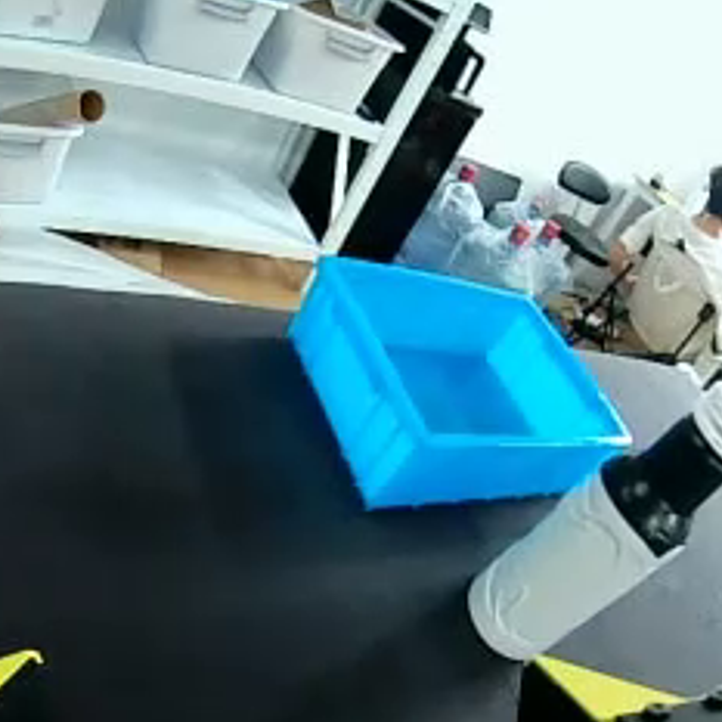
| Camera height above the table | 28 centimeters |
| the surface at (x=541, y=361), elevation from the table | 5 centimeters |
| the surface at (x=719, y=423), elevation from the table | 19 centimeters |
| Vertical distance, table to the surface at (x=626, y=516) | 12 centimeters |
